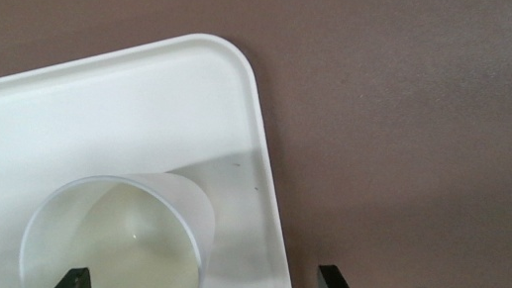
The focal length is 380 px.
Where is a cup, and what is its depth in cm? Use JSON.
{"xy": [140, 230], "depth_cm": 23.5}
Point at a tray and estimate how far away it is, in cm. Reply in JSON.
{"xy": [170, 106], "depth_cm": 22.9}
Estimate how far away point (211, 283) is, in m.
0.23
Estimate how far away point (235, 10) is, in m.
0.22
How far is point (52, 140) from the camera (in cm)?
24.3
